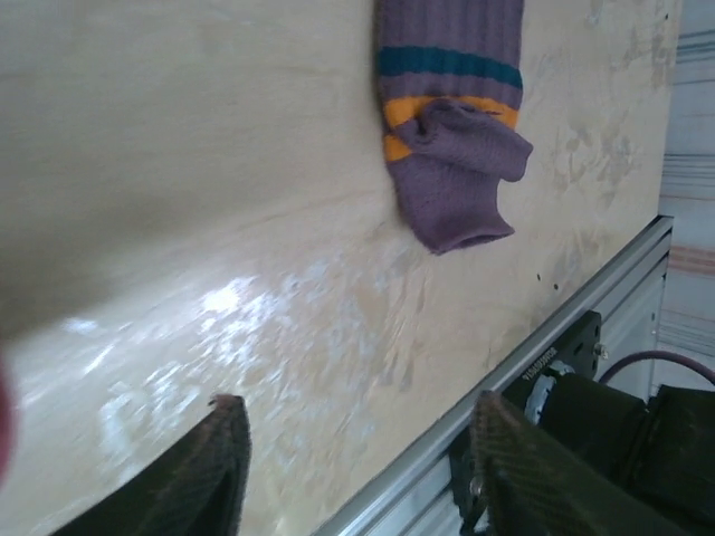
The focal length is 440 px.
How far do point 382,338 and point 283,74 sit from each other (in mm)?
121

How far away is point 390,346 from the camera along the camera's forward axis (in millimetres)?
210

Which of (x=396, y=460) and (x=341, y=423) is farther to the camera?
(x=396, y=460)

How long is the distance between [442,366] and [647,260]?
0.347 meters

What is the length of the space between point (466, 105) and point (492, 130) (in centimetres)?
1.8

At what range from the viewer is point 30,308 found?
0.112 m

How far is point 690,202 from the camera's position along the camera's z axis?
18.61 inches

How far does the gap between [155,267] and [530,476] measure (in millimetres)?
112

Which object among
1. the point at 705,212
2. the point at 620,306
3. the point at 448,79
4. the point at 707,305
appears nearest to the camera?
the point at 448,79

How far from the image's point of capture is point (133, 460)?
0.138m

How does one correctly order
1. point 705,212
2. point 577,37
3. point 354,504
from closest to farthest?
point 354,504 < point 577,37 < point 705,212

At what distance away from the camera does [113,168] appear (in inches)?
4.63

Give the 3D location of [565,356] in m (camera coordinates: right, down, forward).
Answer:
(0.166, 0.071, 0.337)

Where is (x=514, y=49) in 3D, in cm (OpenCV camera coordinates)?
(7.7, -10.3, 20.7)

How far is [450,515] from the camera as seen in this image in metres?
0.288

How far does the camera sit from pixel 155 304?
13.3cm

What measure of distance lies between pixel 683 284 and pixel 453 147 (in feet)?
1.608

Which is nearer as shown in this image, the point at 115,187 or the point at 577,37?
the point at 115,187

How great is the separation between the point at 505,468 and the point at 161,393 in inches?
4.28

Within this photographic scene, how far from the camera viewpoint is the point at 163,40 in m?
0.119

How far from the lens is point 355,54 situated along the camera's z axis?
162 millimetres

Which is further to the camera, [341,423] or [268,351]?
[341,423]

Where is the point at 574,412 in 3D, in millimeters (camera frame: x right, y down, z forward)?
(148, 98, 288)
